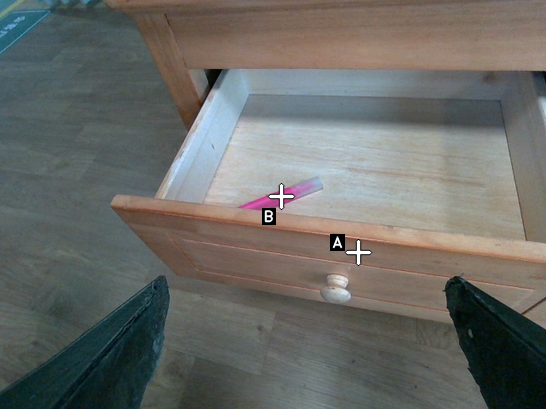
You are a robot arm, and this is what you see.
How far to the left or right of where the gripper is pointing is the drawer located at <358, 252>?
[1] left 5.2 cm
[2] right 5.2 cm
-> [2]
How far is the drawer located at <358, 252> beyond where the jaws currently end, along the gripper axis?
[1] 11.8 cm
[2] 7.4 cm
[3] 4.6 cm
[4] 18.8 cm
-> [1]
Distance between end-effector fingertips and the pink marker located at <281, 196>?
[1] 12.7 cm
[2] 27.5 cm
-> [2]
